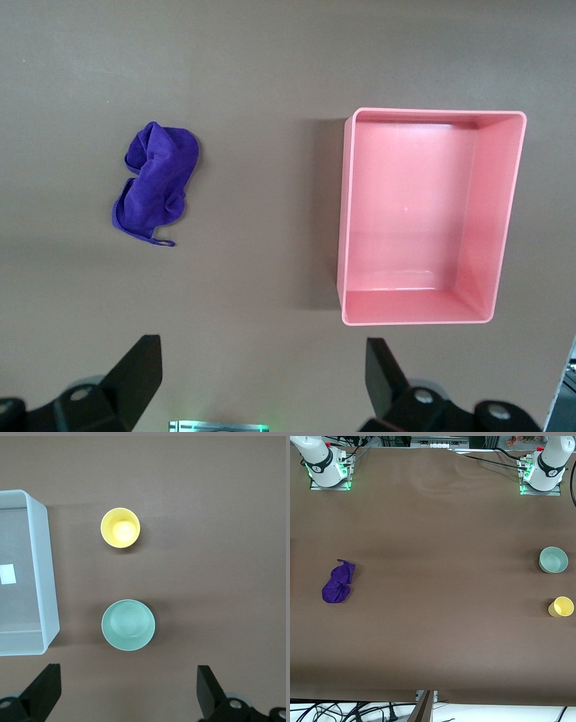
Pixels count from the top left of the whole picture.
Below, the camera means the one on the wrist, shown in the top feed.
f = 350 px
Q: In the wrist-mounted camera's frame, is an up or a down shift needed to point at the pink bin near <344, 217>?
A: up
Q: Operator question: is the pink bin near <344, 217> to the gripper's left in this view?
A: nope
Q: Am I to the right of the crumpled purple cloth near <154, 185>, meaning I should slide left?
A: yep
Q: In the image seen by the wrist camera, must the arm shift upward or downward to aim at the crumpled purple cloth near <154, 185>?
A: up
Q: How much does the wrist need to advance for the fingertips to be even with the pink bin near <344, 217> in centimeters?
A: 37 cm
